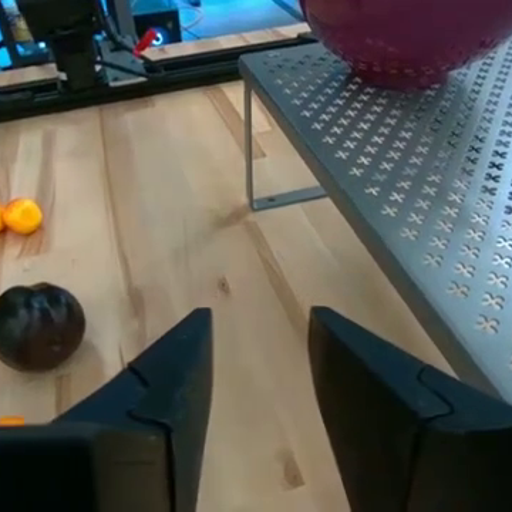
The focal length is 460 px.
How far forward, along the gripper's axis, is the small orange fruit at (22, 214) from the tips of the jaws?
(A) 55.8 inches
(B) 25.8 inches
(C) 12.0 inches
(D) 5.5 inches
(C) 12.0 inches
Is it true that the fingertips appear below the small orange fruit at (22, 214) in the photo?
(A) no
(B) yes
(B) yes
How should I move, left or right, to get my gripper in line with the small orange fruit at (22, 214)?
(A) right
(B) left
(B) left
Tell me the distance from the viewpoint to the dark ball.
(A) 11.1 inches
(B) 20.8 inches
(A) 11.1 inches
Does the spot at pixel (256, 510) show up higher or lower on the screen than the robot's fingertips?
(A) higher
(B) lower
(B) lower
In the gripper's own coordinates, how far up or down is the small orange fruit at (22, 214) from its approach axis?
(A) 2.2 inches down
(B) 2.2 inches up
(A) 2.2 inches down
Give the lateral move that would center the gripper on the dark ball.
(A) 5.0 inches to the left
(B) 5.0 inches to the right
(A) 5.0 inches to the left
